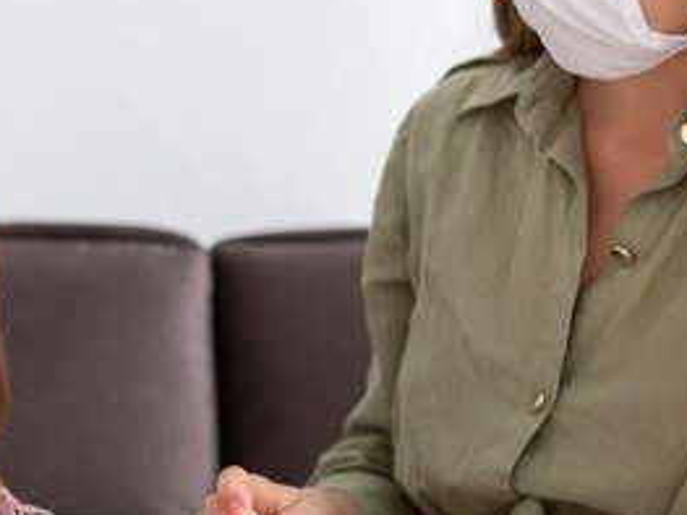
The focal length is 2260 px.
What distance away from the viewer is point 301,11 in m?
2.72

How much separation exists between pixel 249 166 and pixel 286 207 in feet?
0.22

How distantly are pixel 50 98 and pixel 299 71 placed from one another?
300mm

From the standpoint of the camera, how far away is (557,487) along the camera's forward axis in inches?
70.8

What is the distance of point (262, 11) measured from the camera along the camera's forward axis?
2709 millimetres

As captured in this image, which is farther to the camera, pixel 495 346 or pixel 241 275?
pixel 241 275

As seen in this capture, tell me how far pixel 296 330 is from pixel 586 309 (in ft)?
2.16

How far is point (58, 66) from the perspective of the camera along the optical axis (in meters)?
2.68

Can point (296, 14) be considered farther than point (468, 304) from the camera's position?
Yes

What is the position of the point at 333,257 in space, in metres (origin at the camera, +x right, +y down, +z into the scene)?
(-0.01, 0.00, 2.46)

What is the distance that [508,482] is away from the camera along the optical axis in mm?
1824

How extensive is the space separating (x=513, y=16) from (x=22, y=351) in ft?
2.23

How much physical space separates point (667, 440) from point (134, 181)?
43.7 inches

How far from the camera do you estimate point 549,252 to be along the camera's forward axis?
6.10 feet

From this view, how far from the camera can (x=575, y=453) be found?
1.80m

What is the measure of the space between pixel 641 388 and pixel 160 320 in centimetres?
77

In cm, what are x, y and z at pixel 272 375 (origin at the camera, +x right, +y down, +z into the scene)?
(-8, 13, 243)

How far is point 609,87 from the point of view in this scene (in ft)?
6.22

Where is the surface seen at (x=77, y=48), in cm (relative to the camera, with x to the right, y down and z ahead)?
(-32, -25, 268)

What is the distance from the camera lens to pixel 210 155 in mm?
2728
